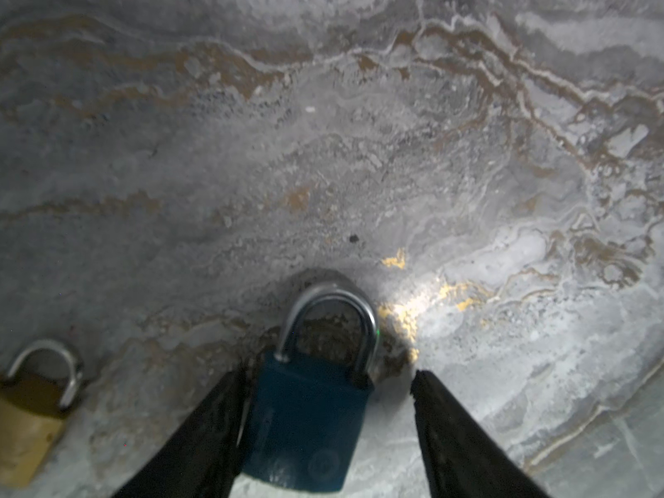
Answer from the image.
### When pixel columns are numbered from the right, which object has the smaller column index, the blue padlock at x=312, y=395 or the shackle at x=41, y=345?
The blue padlock

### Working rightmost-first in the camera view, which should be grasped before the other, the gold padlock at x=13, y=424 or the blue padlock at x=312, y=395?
The blue padlock

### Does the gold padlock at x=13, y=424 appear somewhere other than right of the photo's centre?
Yes

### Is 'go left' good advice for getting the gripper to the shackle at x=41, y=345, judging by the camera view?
Yes

